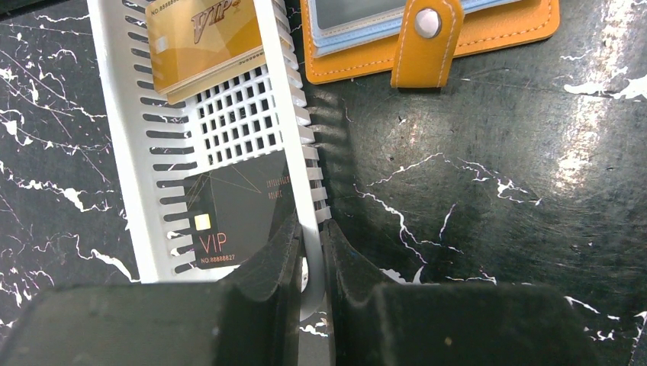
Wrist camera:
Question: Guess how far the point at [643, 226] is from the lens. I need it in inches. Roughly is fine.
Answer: 5 in.

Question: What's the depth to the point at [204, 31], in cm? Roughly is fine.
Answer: 18 cm.

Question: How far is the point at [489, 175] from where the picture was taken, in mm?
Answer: 136 mm.

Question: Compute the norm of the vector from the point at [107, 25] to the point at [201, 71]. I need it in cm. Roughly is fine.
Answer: 6 cm.

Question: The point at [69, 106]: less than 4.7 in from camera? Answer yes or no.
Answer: No.

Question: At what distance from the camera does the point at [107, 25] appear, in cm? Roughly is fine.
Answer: 18 cm.

